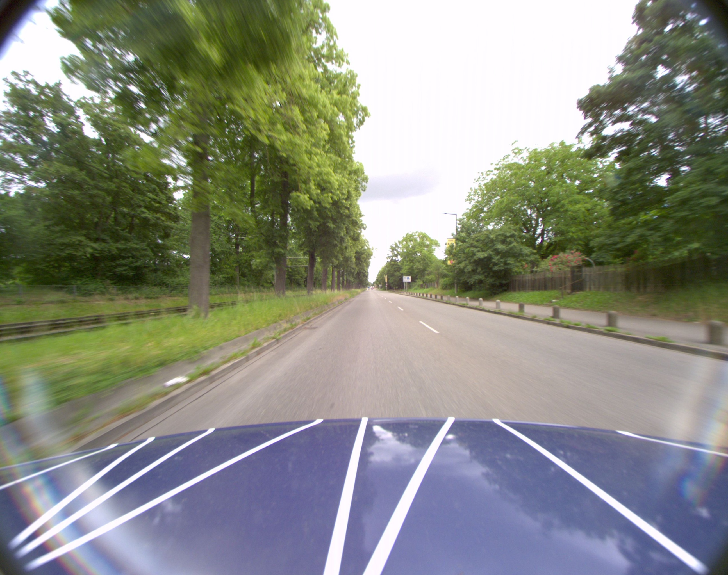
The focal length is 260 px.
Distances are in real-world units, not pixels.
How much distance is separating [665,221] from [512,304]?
403 inches

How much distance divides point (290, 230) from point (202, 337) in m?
7.52

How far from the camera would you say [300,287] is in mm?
70826

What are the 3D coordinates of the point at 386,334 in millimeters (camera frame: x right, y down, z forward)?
(766, 1565, 9137)

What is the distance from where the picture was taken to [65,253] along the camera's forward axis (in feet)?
53.8

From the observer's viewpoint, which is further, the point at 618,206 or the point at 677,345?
the point at 618,206

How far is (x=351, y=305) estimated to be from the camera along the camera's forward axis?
24525 mm

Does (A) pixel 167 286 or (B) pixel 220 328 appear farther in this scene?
(A) pixel 167 286

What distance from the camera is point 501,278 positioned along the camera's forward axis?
24392mm

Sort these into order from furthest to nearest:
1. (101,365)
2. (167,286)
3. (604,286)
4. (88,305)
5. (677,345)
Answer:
(167,286) > (88,305) > (604,286) > (677,345) > (101,365)

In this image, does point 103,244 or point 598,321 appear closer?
point 598,321

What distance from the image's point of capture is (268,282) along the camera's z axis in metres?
50.0

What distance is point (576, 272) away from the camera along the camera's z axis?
53.8 feet

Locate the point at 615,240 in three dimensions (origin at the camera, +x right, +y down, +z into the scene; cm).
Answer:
(1115, -221, 1140)

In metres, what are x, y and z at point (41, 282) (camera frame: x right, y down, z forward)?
(-21.63, -0.57, 17.10)

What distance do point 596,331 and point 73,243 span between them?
91.9 ft

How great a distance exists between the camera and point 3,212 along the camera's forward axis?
12.9m

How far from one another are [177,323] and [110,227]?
18712mm

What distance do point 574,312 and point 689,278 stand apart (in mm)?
4146

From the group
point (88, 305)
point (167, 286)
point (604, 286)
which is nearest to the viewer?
point (604, 286)

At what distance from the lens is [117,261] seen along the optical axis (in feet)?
64.3

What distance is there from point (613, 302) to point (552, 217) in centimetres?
1384

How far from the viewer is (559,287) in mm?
17756
